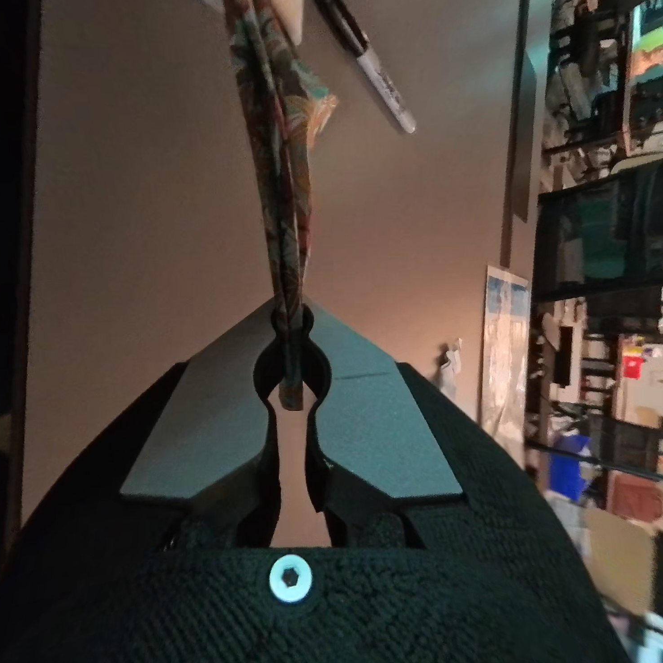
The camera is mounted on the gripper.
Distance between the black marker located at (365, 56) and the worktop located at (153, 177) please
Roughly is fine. Roughly 20 centimeters.
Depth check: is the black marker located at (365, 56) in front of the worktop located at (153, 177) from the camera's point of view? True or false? false
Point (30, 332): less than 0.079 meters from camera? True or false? false
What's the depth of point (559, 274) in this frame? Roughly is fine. Around 130 centimeters.
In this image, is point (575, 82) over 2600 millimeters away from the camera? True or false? true
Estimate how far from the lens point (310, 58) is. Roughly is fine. Around 24 centimeters.
